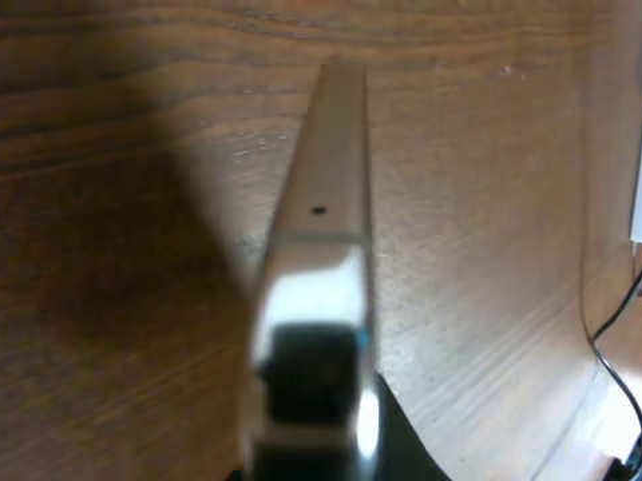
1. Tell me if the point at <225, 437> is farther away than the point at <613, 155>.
no
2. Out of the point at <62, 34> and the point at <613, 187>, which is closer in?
The nearer one is the point at <62, 34>.
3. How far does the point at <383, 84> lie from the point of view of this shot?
Close to 14.1 centimetres.
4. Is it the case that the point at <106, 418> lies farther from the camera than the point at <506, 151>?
no
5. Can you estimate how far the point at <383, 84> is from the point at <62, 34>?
Looks like 9.0 centimetres.
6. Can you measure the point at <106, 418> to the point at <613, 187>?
Looks like 34.3 centimetres.
